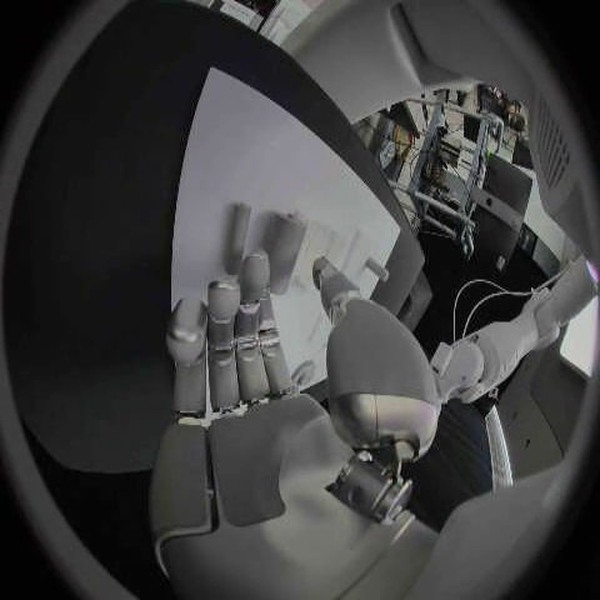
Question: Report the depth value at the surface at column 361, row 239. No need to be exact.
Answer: 0.25 m or so.

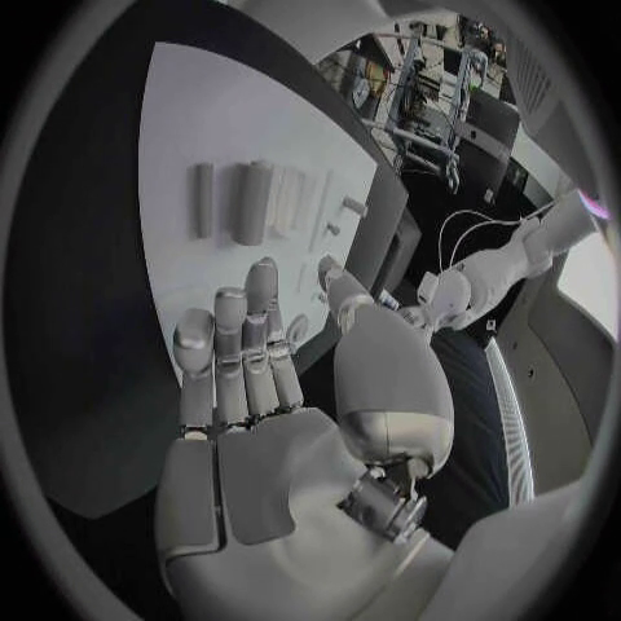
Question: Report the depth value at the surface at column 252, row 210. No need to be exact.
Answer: 0.14 m or so.

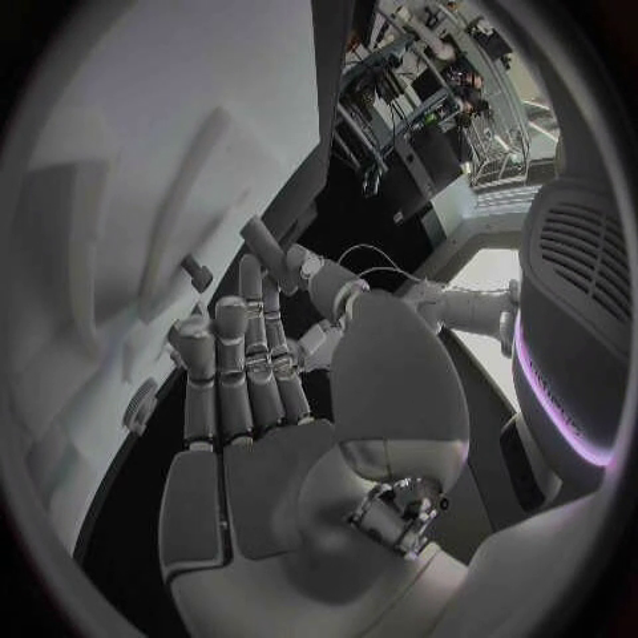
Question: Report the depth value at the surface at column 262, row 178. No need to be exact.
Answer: 0.13 m or so.

